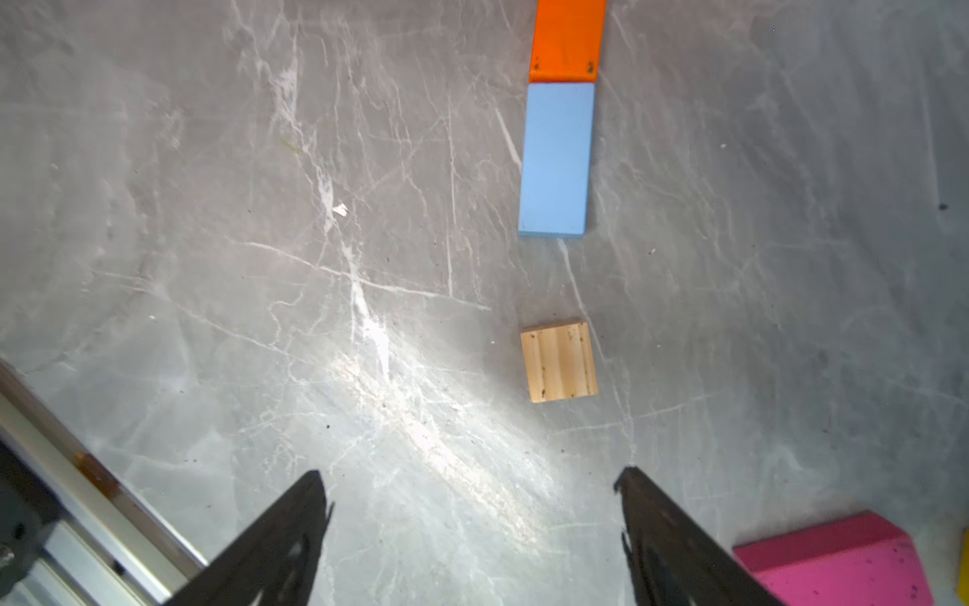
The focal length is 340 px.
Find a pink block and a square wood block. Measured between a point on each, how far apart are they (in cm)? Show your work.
Pink block: pixel (833, 562), depth ~ 13.9 cm
Square wood block: pixel (558, 361), depth ~ 14.9 cm
Difference in the image plane ~ 13.3 cm
Depth difference = 14.9 - 13.9 = 1.0 cm
Distance = sqrt(difference in the image plane**2 + depth difference**2) = sqrt(13.3**2 + 1.0**2) = 13.3 cm
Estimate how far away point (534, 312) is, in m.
0.164
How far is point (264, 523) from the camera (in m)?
0.074
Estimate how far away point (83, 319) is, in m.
0.199
